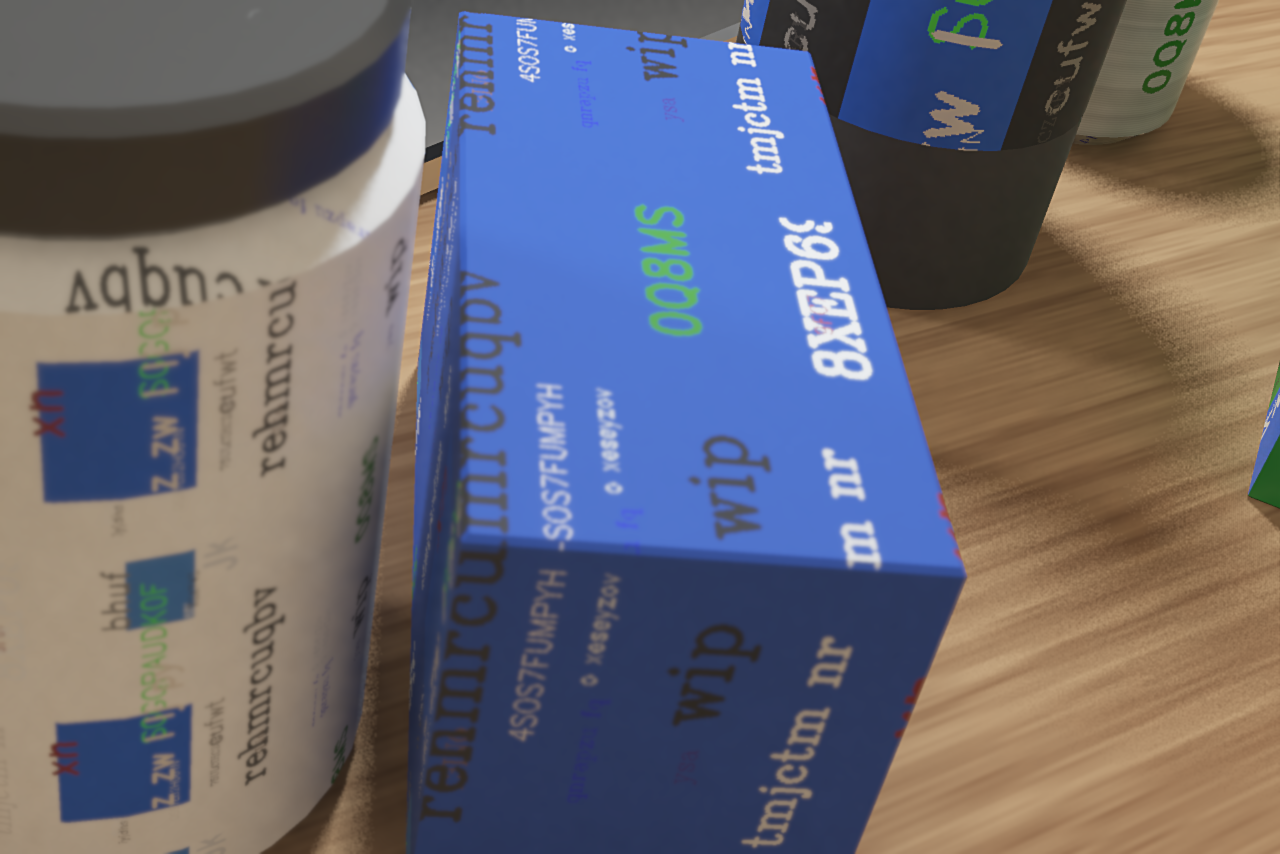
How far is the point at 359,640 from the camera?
0.247m

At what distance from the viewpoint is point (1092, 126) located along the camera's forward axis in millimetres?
445

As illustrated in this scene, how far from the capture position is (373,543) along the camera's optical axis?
9.34 inches

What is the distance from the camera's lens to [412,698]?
272mm

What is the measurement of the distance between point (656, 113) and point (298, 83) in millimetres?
110

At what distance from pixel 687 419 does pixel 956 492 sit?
130mm

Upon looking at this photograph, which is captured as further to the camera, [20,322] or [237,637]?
[237,637]

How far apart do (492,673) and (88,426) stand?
0.192ft

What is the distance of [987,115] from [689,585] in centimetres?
17.8

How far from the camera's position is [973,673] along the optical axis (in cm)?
30.6

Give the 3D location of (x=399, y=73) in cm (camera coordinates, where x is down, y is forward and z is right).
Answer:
(-3.8, 19.7, -2.6)

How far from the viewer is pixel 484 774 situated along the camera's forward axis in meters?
0.230

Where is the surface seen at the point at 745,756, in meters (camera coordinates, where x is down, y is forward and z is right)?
(0.042, 0.231, 0.013)

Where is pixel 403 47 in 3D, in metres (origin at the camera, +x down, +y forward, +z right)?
(-0.041, 0.196, -0.026)

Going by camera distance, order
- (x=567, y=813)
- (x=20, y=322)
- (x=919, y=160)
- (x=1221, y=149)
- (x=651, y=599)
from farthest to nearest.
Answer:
(x=1221, y=149), (x=919, y=160), (x=567, y=813), (x=651, y=599), (x=20, y=322)

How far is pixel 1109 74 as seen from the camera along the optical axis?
43.5cm

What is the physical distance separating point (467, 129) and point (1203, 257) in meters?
0.221

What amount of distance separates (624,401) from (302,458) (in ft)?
0.139

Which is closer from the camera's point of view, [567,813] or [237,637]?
[237,637]

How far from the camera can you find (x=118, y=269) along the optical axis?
17.7 centimetres

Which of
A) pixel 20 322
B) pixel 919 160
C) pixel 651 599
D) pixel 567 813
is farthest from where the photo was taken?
pixel 919 160

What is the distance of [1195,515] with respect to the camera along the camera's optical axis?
349 mm
